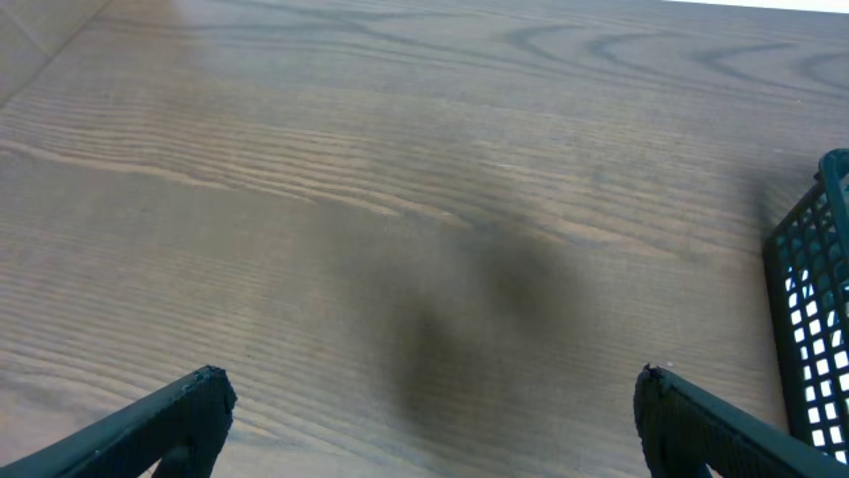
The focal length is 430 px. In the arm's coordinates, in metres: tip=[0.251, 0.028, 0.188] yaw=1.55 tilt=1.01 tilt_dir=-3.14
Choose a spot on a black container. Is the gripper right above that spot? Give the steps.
Black container: pixel (805, 246)
Spot straight below the gripper: (436, 463)
Gap right in the image ≈ 0.239 m
Gap up in the image ≈ 0.122 m
Image right, in the arm's axes = (cos(yaw), sin(yaw)) = (cos(1.55), sin(1.55)) = (0.021, 1.000)
Image up, in the arm's axes = (-sin(yaw), cos(yaw)) = (-1.000, 0.021)
Move = gap right · image right + gap up · image up = 0.239 · (0.021, 1.000) + 0.122 · (-1.000, 0.021) = (-0.117, 0.242) m
New position = tip + move = (0.251, 0.028) + (-0.117, 0.242) = (0.134, 0.270) m
Distance to move = √((-0.117)² + 0.242²) = 0.269 m
Lined up (within 0.02 m)? 0.269 ≥ 0.02, so no
